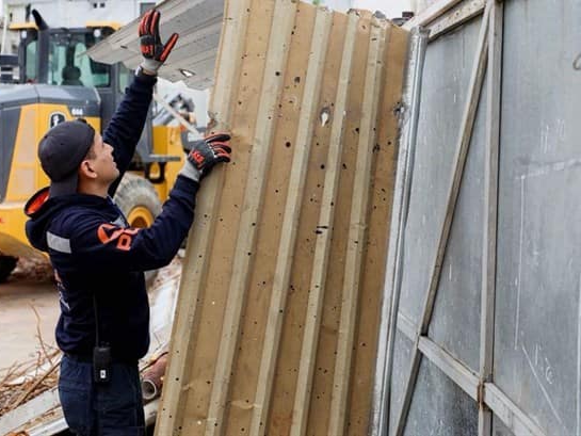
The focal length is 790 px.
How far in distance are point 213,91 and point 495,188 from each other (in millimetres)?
1052

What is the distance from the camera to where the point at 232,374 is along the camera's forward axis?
9.51ft

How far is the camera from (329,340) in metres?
2.96

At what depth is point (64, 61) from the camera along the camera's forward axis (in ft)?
32.8

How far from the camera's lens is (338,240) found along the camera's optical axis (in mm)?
2927

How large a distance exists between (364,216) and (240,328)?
2.02ft

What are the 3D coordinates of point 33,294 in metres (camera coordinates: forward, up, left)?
(9.95, -0.98, 3.27)

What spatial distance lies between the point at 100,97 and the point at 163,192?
1.95 meters

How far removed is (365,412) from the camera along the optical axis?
9.93ft

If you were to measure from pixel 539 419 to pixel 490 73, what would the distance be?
3.44ft

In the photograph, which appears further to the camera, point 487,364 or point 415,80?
point 415,80

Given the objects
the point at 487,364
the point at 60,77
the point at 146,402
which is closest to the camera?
the point at 487,364

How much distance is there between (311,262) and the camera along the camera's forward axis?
291 cm

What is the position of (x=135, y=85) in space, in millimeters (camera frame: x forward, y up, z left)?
(3436, 580, 678)

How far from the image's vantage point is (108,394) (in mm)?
3074

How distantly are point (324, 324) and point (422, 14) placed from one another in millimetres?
1445

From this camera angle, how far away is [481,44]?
2.53 m

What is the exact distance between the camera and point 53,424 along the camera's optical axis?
4.16 m

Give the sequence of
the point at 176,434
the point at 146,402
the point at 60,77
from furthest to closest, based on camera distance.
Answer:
the point at 60,77
the point at 146,402
the point at 176,434

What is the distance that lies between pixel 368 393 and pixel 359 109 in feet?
3.54

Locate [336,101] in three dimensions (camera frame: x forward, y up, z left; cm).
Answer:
(289, 43, -17)

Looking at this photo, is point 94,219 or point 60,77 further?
point 60,77

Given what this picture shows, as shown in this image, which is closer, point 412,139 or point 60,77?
point 412,139
